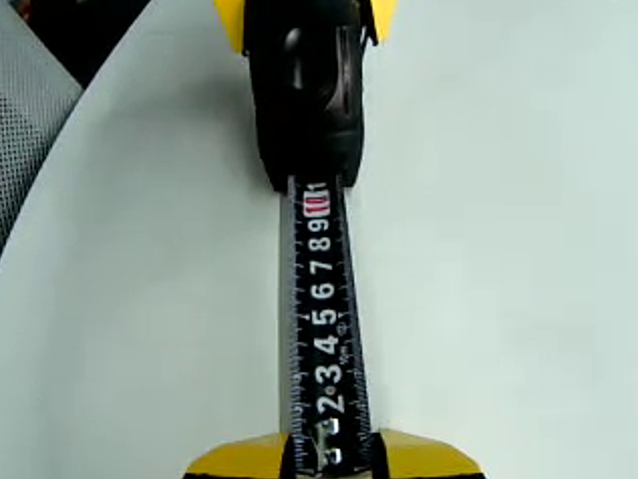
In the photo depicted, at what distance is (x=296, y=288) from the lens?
14.7cm

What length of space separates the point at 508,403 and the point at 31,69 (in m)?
0.332

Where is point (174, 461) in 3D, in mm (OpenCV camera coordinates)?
(-48, 74, 122)

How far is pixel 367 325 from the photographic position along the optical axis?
149 millimetres

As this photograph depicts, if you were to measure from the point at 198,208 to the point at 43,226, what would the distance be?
3.50 inches

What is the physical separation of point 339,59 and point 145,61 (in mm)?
203

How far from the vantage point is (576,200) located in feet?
0.584

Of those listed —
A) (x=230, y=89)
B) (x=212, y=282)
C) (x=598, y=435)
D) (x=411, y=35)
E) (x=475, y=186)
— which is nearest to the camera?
(x=598, y=435)

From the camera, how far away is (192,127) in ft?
0.741

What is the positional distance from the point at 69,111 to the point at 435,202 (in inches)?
10.24

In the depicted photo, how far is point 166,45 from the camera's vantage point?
296 millimetres

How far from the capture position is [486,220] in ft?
0.571

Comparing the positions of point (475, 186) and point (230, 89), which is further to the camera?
point (230, 89)

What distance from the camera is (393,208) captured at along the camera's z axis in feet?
0.593

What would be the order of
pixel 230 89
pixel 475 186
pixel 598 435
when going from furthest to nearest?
pixel 230 89 → pixel 475 186 → pixel 598 435

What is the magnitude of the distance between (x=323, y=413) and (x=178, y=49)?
28.3 cm

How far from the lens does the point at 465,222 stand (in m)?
0.174

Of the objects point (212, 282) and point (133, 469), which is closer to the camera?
point (133, 469)

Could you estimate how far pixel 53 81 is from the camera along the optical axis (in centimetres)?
24.9

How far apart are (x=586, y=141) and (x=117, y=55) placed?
13.53 inches

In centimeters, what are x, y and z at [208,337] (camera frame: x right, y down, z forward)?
(-4.0, 3.6, 15.0)

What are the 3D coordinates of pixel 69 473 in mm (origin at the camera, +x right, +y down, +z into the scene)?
(-90, 84, 117)

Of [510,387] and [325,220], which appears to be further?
[325,220]
